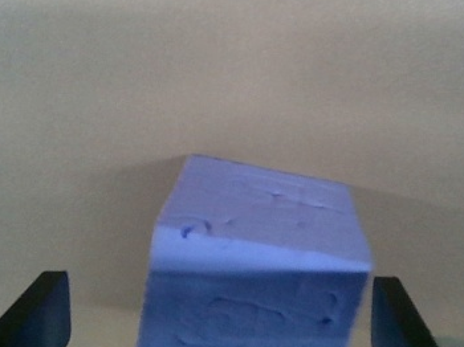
Aligning the TCP with the block at [259, 254] requires a shift to the right.
The estimated depth of the block at [259, 254] from the camera is 14 cm.
